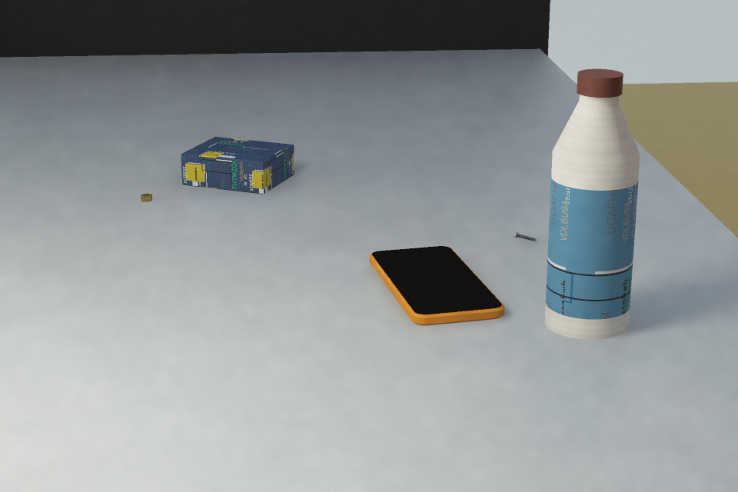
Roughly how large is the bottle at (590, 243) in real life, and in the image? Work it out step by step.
True span ≈ 18.4 cm
Edges: (586, 339), (600, 69)
Span in pixels = sqrt((600 - 586)^2 + (339 - 69)^2) = 270 px
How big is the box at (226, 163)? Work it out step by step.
True span ≈ 10.8 cm
Edges: (182, 159), (293, 170)
Span in pixels = sqrt((293 - 182)^2 + (170 - 159)^2) = 112 px
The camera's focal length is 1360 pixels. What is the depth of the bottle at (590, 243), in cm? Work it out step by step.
Distance from the camera = focal length * true span / span in pixels = 1360 * 18.4 / 270 = 92.7 cm
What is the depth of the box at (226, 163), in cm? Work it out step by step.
Distance from the camera = focal length * true span / span in pixels = 1360 * 10.8 / 112 = 131.1 cm
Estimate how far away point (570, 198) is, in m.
0.904
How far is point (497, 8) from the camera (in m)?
1.901
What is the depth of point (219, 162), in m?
1.260
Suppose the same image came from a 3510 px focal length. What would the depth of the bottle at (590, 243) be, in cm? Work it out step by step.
Distance from the camera = focal length * true span / span in pixels = 3510 * 18.4 / 270 = 239.2 cm
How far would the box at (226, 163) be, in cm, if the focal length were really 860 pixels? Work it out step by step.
Distance from the camera = focal length * true span / span in pixels = 860 * 10.8 / 112 = 82.9 cm
